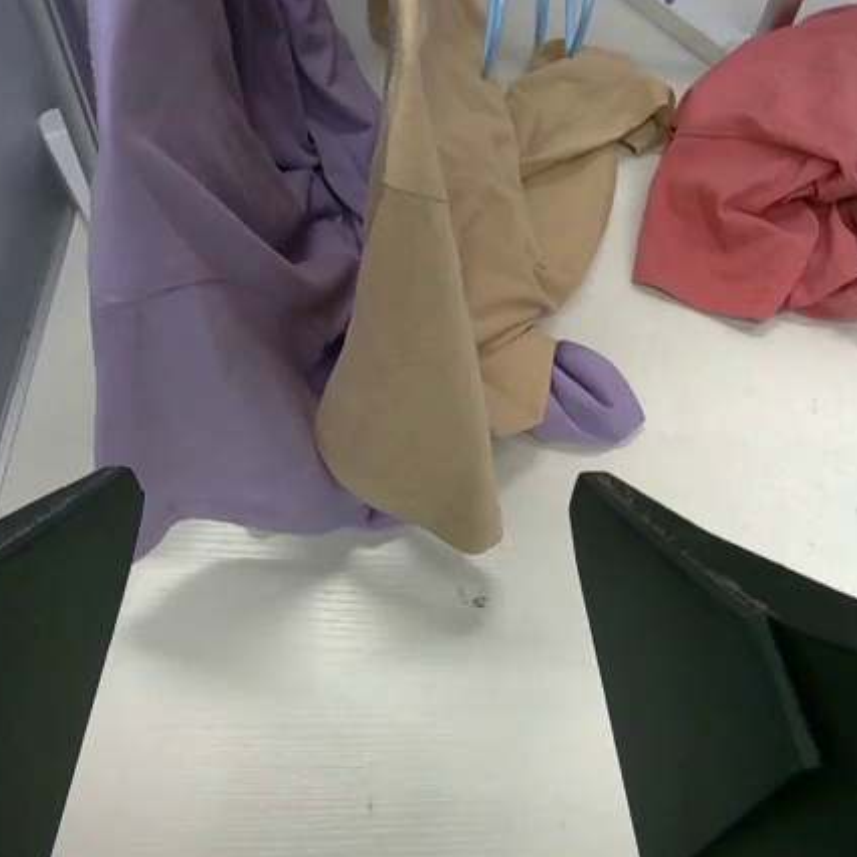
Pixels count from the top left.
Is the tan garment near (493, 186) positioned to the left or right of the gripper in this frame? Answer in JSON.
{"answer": "right"}
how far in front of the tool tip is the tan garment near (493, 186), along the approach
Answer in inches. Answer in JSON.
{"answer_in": 13.0}
